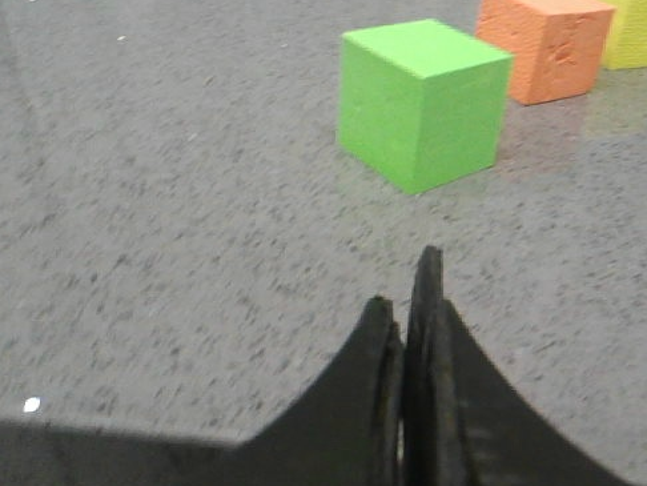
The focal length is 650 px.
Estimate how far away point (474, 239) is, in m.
0.289
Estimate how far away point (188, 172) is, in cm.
30.8
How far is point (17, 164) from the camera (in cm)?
29.7
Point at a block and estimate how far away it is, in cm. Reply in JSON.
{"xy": [422, 83], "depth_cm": 28.2}
